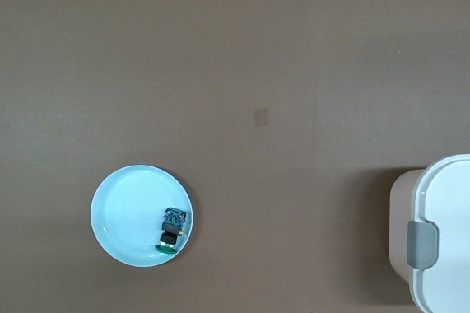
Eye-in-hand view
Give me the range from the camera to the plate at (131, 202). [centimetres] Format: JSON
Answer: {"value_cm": 58.2}
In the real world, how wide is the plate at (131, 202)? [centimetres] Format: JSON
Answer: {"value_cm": 18.3}
